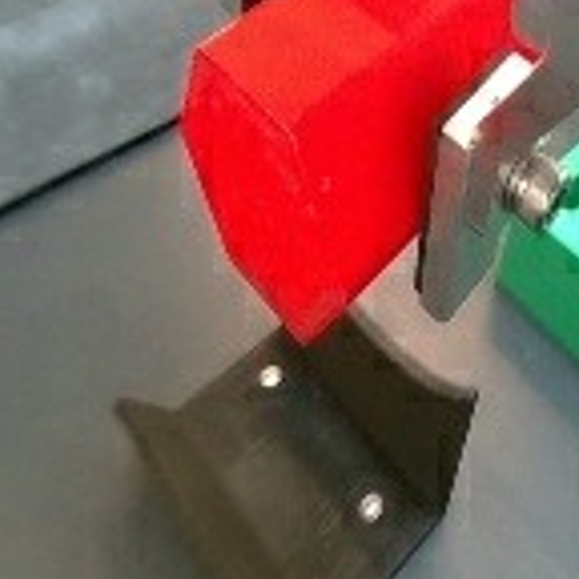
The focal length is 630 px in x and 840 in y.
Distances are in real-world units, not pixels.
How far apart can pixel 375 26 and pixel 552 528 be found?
23.9cm

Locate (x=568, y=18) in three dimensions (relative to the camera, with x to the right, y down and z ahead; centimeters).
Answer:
(4.5, -3.3, 9.8)

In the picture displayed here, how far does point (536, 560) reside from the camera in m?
0.288

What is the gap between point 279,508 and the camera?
0.296 meters

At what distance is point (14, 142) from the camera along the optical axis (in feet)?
1.353

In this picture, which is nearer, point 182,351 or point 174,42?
point 182,351

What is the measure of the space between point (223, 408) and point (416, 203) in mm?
205

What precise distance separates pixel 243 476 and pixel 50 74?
252mm

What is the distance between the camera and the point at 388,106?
126 millimetres

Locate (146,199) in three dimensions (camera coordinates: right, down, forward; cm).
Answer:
(-9.4, -4.5, 42.3)

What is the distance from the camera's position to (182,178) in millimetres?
435

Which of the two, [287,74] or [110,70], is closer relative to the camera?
[287,74]

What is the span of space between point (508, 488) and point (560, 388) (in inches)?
2.48

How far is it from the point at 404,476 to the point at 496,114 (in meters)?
0.211

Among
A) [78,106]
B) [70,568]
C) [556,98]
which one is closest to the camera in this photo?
[556,98]

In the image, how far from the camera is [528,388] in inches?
13.45

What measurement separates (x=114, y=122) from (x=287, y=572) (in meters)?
0.270

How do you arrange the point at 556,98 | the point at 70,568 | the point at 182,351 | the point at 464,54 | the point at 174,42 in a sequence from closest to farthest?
1. the point at 556,98
2. the point at 464,54
3. the point at 70,568
4. the point at 182,351
5. the point at 174,42

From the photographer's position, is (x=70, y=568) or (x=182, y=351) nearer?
(x=70, y=568)

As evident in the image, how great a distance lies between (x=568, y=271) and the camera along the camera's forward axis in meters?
0.335

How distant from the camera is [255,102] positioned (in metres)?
0.120

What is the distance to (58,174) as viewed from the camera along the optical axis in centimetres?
42.2

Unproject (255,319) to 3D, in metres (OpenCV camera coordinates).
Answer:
(-0.019, 0.013, 0.368)
